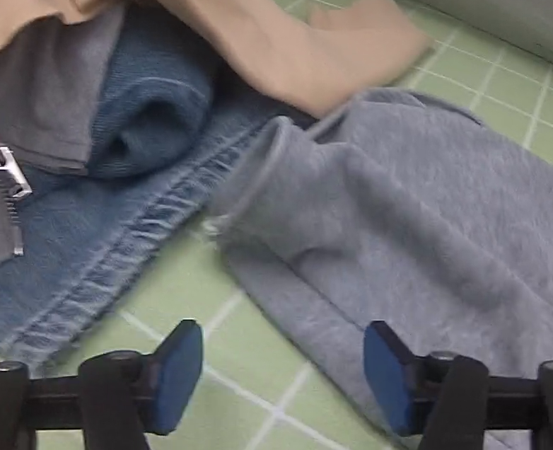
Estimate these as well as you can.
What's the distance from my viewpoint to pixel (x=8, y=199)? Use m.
Looks like 0.206 metres.
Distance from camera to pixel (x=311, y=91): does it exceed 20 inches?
No
